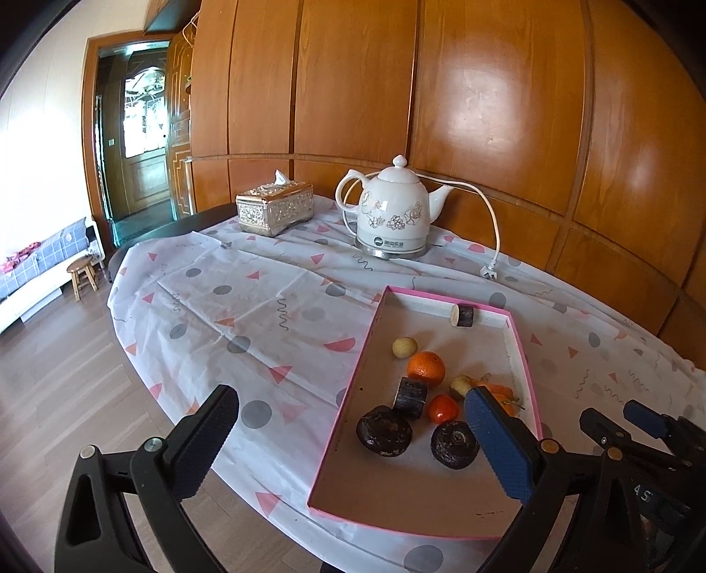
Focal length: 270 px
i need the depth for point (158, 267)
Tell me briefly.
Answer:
Point (158, 267) has a depth from the camera of 45.7 cm.
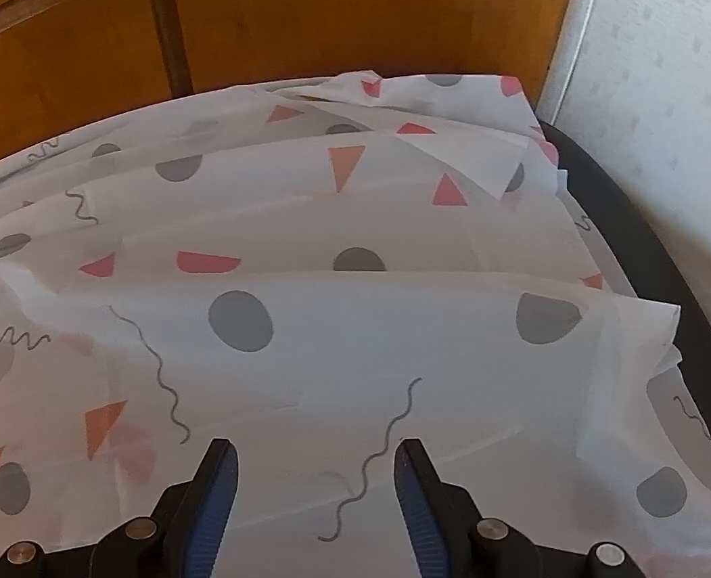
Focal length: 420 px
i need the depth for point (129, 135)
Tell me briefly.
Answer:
Point (129, 135) has a depth from the camera of 29.7 cm.
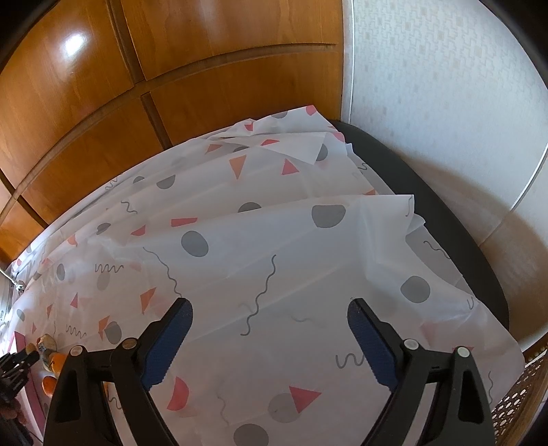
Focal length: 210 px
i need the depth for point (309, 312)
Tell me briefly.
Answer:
Point (309, 312) has a depth from the camera of 18.5 cm.
